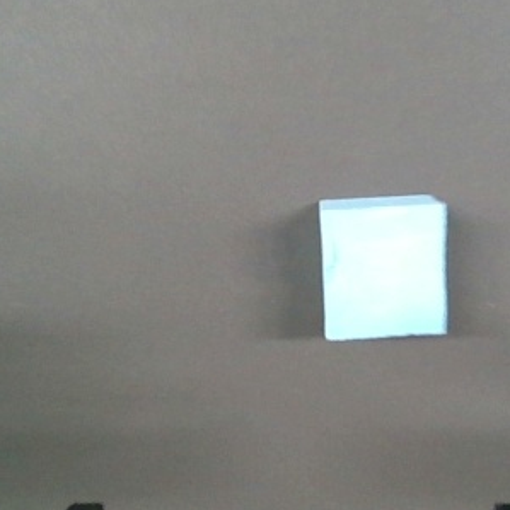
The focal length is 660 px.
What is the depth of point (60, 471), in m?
0.386
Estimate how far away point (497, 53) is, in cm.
34.3
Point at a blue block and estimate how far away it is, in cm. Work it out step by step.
Position in the image: (384, 244)
Endpoints: (323, 270), (446, 265)
Apparent size = √((446 - 323)² + (270 - 265)²) = 123 px
True size ≈ 5.7 cm
Depth = focal length × true size / apparent size = 660 × 5.7 / 123 = 30.6 cm
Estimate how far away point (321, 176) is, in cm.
35.4
